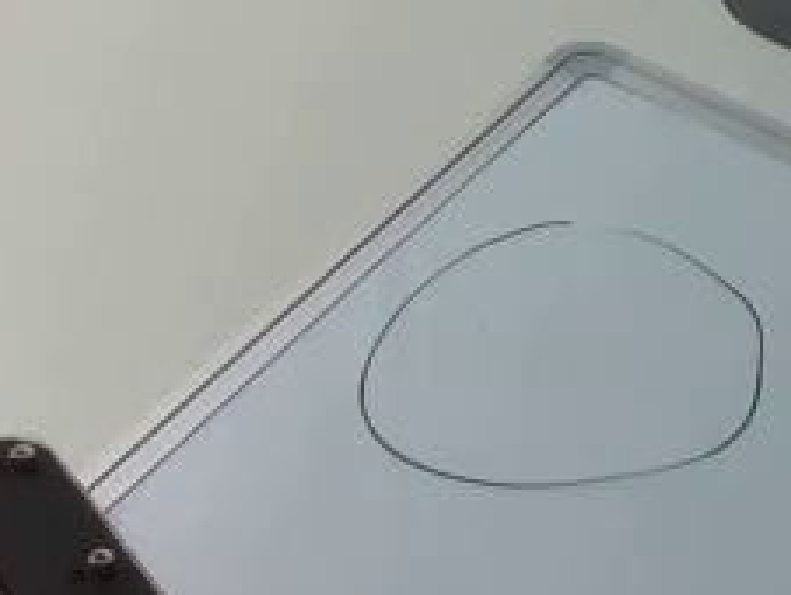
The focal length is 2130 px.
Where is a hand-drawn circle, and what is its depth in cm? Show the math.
Position in the image: (565, 358)
Edge pixels: (369, 355), (761, 355)
Size in the image = 761 − 369 = 392 px
Actual size ≈ 13.3 cm
Distance from the camera = focal length × actual size ÷ size in the image = 2130 × 13.3 ÷ 392 = 72.3 cm
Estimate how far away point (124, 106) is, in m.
0.814
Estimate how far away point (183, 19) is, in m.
0.853
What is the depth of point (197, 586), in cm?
64.9
